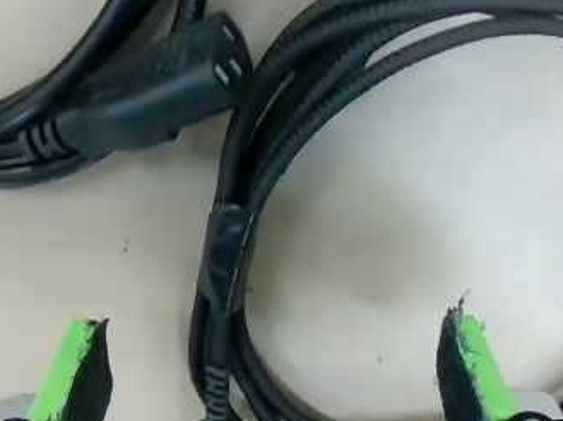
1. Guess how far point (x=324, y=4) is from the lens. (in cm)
12.9
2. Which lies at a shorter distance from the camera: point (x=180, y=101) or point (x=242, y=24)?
point (x=180, y=101)
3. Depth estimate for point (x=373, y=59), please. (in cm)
15.0
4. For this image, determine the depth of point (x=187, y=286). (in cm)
17.6
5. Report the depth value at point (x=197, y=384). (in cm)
17.8
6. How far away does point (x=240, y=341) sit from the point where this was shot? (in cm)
16.9
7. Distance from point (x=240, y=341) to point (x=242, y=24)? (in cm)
8.5
